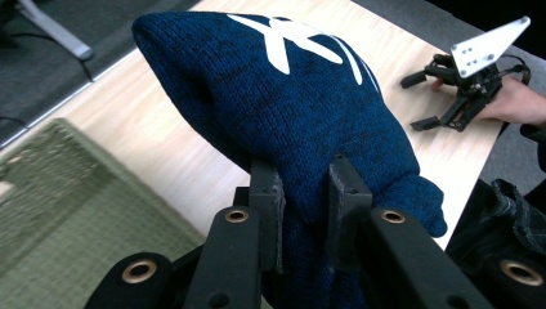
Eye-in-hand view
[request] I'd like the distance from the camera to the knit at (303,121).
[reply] 0.09 m.
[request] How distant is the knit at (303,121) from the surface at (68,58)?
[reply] Just about 1.65 m.
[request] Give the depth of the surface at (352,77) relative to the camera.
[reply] Looks like 0.13 m.
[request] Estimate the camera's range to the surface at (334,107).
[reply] Depth: 0.11 m.
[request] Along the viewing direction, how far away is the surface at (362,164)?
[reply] The camera is 0.13 m from the surface at (362,164).
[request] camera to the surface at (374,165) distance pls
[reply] About 0.13 m from the camera.
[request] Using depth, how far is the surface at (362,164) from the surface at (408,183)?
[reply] approx 0.03 m
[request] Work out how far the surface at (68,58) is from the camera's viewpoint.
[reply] Looks like 1.33 m.
